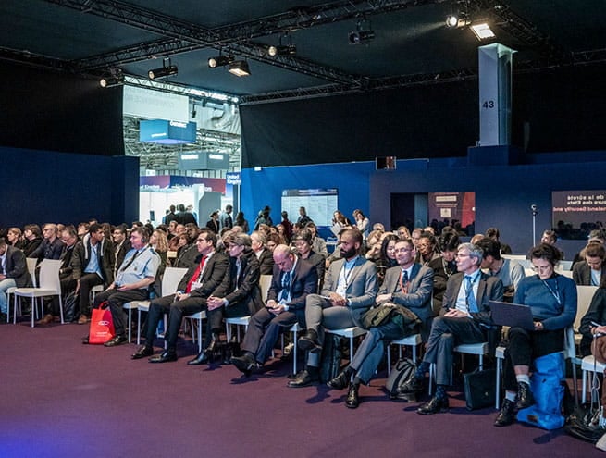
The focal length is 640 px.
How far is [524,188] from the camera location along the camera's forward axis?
12.4 m

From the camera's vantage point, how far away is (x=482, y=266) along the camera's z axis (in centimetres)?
550

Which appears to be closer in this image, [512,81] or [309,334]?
[309,334]

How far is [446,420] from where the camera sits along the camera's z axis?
4.59m

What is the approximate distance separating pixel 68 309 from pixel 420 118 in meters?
10.2

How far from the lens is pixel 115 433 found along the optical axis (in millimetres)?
4340

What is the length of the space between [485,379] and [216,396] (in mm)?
2120

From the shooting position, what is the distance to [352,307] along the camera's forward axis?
18.0 feet

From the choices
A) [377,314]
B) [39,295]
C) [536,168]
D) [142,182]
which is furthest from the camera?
[142,182]

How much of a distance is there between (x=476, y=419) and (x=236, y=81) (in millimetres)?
13573

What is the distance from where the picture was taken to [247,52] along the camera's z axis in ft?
44.0

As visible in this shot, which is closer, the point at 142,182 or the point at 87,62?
the point at 87,62

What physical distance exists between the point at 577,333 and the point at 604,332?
0.77m

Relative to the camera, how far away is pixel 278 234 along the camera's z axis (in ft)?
26.6

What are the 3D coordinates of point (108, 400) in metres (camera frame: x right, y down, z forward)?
(-1.54, 1.36, 5.11)

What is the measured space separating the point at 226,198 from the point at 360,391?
966 inches

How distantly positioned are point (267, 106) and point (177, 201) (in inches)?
321

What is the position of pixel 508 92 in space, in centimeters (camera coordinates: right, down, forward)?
(405, -268, 1273)

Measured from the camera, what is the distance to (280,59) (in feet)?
47.4

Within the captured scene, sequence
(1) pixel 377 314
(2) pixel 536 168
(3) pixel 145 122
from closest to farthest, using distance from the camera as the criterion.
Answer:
(1) pixel 377 314 < (2) pixel 536 168 < (3) pixel 145 122

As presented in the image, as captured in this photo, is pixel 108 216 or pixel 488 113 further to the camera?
pixel 108 216

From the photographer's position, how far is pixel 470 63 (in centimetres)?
1434

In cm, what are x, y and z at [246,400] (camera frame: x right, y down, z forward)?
(-45, 136, 511)
